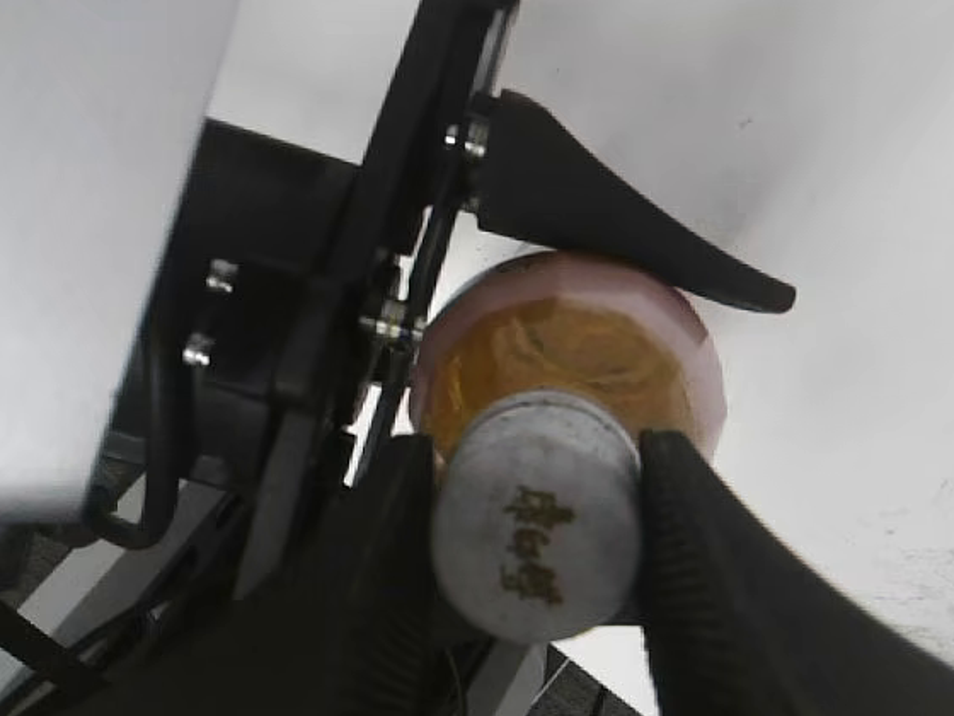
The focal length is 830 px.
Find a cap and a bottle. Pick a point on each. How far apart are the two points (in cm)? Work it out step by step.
Cap: at (534, 529), depth ≈ 10.5 cm
Bottle: at (564, 353), depth ≈ 13.8 cm
Offset in the image plane ≈ 2.1 cm
Depth offset = 13.8 - 10.5 = 3.3 cm
Total distance = √(offset in the image plane² + depth offset²) = √(2.1² + 3.3²) = 3.9 cm
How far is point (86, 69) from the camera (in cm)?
7.7
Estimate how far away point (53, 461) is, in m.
0.078
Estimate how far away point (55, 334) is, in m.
0.077
